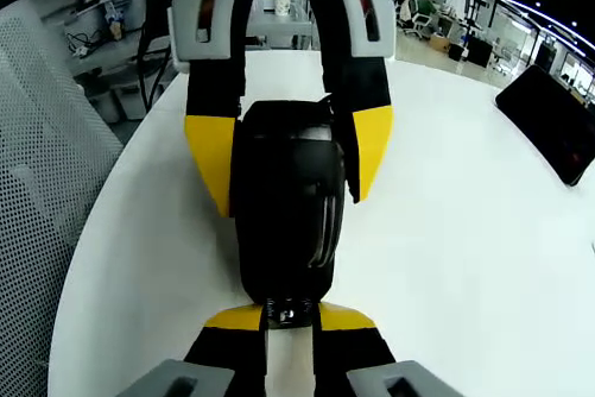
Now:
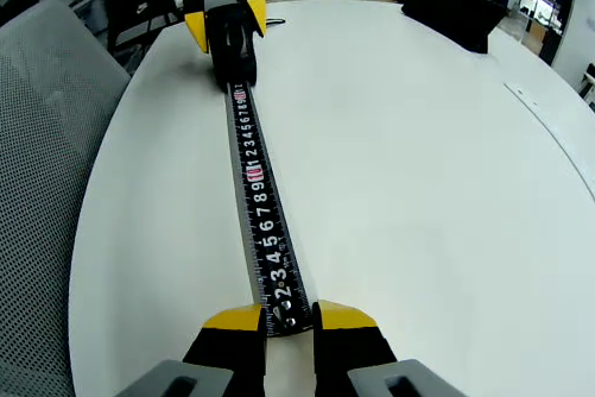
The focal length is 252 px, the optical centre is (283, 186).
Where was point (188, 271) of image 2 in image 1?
out of view
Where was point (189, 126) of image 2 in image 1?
hidden
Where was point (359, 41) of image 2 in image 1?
[465, 166]
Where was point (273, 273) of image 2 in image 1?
out of view
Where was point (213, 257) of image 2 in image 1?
out of view
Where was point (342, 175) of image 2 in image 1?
out of view
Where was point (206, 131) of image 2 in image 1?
hidden
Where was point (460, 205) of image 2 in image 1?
out of view
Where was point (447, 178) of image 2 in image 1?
out of view
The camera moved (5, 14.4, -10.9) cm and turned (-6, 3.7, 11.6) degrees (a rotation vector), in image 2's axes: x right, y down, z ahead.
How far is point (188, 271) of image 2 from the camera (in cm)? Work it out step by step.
In image 1: out of view, so can't triangulate
Estimated depth ≈ 14.1 cm
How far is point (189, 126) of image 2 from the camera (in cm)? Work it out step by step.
In image 1: hidden, so can't triangulate
Estimated depth ≈ 22.1 cm
